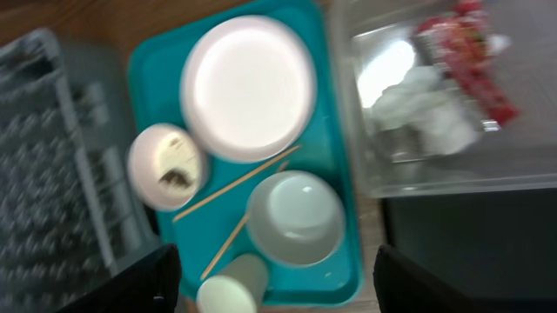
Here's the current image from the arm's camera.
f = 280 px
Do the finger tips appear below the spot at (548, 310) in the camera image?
No.
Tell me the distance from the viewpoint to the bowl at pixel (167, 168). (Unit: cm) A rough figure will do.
Roughly 43 centimetres.
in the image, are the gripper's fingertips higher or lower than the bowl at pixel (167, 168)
Lower.
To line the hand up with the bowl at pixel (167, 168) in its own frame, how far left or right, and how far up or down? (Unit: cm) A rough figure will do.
Left 17 centimetres, down 12 centimetres.
